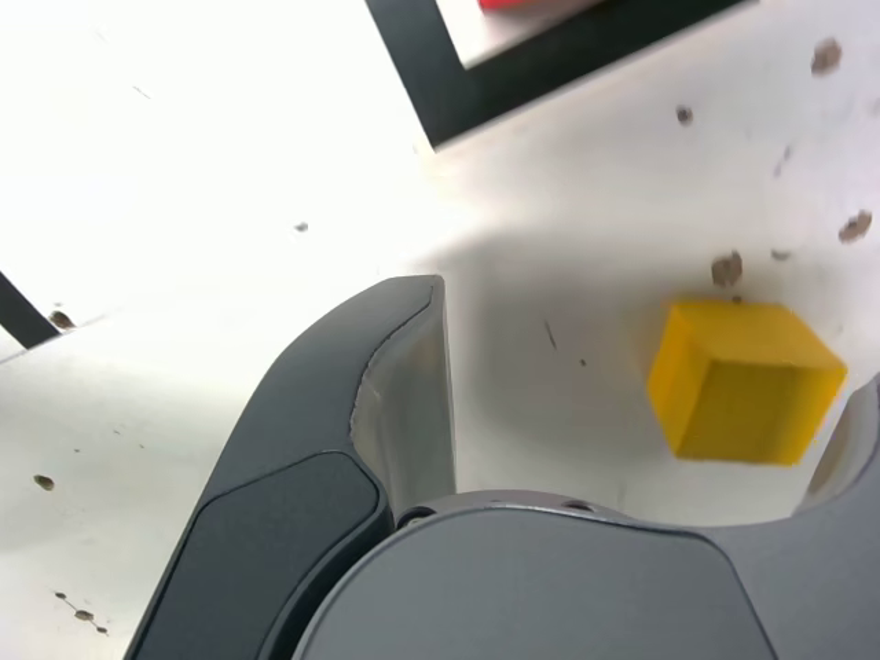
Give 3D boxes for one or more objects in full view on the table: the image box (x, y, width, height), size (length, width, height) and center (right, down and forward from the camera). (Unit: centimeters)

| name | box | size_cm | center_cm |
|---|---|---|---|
| yellow cube | [648, 300, 198, 165] | [4.0, 3.9, 4.1] | [9.7, 1.5, 18.1] |

